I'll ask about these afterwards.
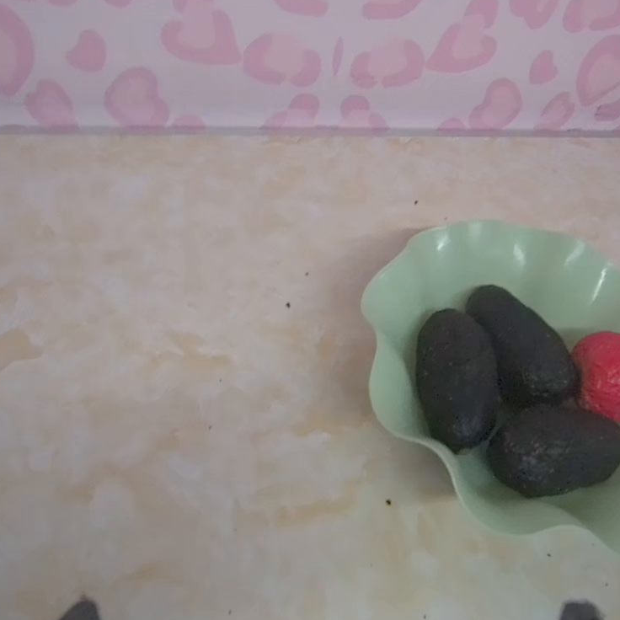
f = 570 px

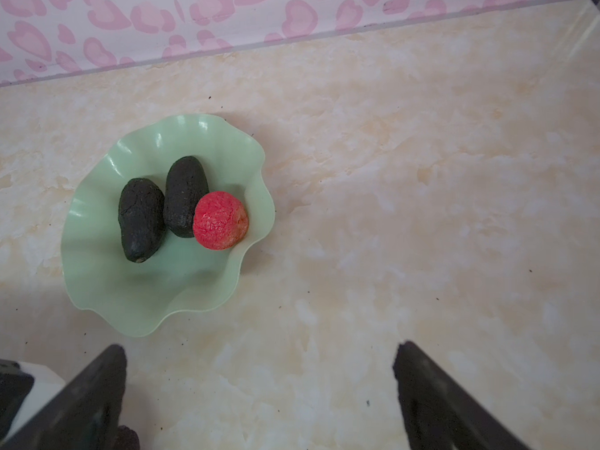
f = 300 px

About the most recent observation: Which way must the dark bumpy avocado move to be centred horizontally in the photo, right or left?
right
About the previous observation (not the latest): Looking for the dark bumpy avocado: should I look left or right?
right
